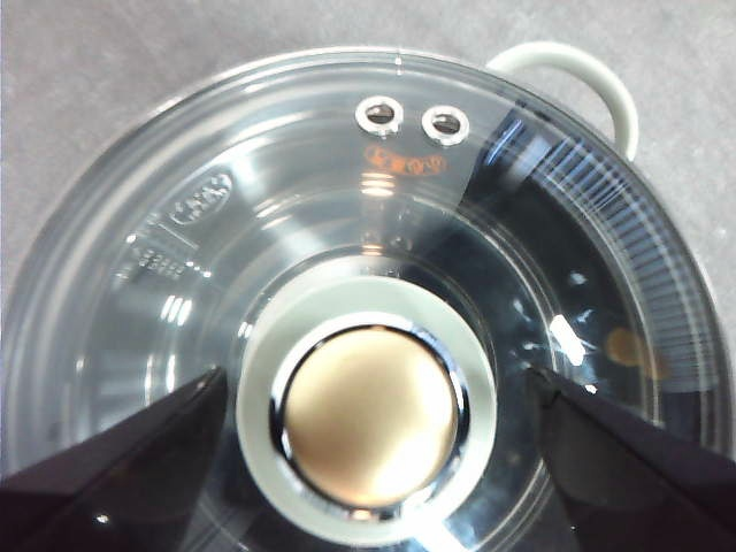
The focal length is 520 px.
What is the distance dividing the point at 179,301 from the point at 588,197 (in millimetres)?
165

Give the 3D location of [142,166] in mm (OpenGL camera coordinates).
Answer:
(-84, 40, -188)

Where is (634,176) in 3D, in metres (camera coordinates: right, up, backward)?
(0.094, 0.037, -0.192)

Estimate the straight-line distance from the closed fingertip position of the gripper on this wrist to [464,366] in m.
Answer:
0.02

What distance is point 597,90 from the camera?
219 millimetres

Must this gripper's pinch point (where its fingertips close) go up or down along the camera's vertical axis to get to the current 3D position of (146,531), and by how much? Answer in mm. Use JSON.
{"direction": "down", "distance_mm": 20}

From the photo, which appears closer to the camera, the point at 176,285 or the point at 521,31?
the point at 176,285

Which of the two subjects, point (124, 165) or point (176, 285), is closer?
point (124, 165)

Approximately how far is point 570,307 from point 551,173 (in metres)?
0.06

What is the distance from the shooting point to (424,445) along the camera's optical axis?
119 millimetres

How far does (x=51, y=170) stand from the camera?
1.080 feet

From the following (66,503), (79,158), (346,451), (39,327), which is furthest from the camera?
(79,158)

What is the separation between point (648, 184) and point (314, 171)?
0.13 m

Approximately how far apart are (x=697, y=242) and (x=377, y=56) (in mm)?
252

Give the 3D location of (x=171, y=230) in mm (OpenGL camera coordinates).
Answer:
(-79, 18, -201)

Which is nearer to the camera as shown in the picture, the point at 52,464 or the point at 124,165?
the point at 52,464

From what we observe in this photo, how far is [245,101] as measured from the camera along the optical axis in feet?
0.63

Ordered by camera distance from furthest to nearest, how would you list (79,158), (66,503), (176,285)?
(79,158)
(176,285)
(66,503)

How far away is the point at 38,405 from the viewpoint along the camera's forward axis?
0.18m

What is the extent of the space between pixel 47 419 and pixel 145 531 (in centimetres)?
11.0

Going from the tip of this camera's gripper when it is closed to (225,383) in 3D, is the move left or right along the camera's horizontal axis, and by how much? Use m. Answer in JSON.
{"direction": "left", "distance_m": 0.038}

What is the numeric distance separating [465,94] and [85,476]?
0.17 metres

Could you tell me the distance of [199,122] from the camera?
0.19 m

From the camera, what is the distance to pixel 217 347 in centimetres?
22.5

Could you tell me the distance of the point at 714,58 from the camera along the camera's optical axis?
35.2 centimetres

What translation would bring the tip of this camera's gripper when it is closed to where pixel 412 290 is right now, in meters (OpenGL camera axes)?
(0.010, 0.023, -0.008)

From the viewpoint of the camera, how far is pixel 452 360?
5.10 inches
